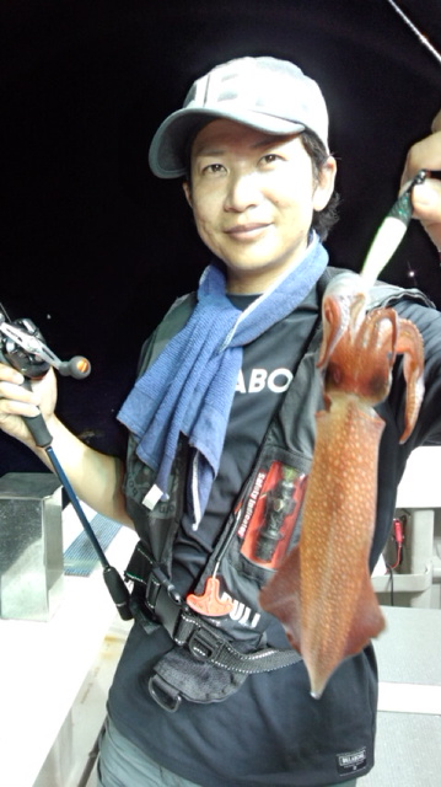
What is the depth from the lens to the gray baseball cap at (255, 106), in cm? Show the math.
Opposite edges: (150, 142), (328, 114)
Physical size parallel to the image plane ≈ 20.7 cm
Size in the image = √((328 - 150)² + (142 - 114)²) = 180 px
Focal length ≈ 580 px
Distance = focal length · physical size / size in the image = 580 · 20.7 / 180 = 66.7 cm
